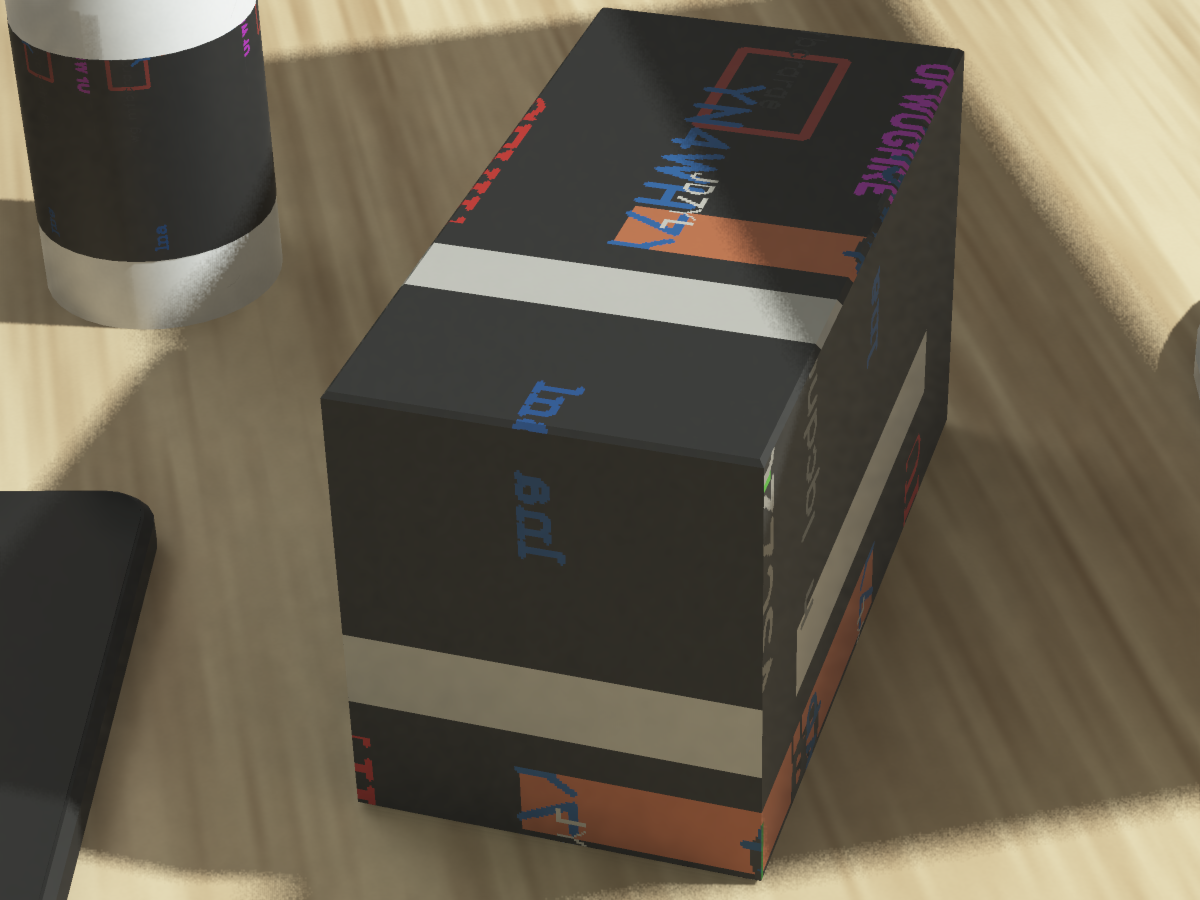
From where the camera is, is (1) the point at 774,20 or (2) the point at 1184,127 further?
(1) the point at 774,20

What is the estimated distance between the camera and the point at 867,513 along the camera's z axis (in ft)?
1.543

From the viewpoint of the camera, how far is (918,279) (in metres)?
0.482

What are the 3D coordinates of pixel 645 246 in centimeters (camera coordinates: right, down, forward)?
(0.7, -3.0, 44.0)

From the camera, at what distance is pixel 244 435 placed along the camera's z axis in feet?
1.757

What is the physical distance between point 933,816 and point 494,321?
0.101 metres

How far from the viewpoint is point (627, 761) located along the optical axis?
42.8 cm

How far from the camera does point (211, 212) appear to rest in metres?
0.557

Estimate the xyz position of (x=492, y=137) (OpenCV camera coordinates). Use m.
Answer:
(-0.023, -0.066, 0.627)

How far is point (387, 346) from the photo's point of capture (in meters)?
0.418

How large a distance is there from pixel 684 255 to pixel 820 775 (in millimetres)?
83

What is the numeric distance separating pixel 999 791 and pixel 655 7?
27.9 cm

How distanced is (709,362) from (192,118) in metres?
0.167

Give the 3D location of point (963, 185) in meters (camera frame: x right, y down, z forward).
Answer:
(0.074, -0.054, 0.605)

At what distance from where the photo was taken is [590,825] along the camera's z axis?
1.436ft

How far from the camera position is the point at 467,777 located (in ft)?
1.444

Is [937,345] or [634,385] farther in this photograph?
[937,345]

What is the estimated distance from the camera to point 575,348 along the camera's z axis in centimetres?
41.6

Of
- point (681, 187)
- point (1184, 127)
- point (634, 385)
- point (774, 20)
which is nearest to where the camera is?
point (634, 385)

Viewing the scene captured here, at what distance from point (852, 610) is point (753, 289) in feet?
0.219

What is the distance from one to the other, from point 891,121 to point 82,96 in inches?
6.19

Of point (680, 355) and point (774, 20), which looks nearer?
point (680, 355)

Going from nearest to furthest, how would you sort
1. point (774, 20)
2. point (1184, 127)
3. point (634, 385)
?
point (634, 385) < point (1184, 127) < point (774, 20)
